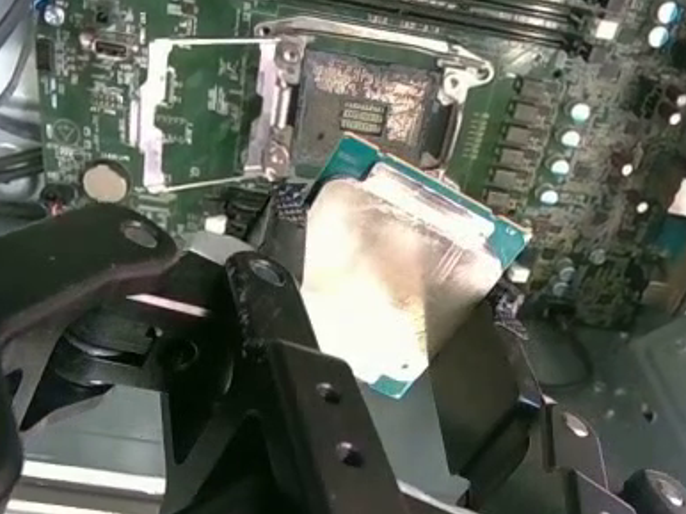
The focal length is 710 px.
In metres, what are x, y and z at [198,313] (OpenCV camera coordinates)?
(-0.022, 0.009, 0.105)

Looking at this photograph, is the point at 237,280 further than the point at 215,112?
No

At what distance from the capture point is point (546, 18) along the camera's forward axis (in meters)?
0.297

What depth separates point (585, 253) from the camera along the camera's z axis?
1.158 feet

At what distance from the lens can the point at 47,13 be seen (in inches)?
11.71

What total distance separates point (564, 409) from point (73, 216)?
0.085 metres

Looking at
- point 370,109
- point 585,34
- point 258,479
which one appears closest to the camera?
point 258,479

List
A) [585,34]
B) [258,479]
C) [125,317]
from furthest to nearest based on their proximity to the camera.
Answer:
[585,34] → [125,317] → [258,479]

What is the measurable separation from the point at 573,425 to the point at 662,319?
253mm

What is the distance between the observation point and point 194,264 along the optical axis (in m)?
0.115

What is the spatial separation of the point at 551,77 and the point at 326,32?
99 millimetres

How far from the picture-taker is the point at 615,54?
12.06 inches

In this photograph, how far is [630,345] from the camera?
1.059ft

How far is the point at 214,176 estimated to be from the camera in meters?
0.334

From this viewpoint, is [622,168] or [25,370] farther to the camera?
[622,168]

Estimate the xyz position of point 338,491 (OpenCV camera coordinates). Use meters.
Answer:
(0.000, 0.024, 0.070)

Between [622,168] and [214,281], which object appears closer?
[214,281]

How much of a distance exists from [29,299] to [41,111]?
26.9cm

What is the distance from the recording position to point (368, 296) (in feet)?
0.487

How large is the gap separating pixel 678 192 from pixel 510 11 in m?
0.105

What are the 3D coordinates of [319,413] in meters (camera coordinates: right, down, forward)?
(-0.003, 0.018, 0.081)

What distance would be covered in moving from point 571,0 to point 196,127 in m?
0.167

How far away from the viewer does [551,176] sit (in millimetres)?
333
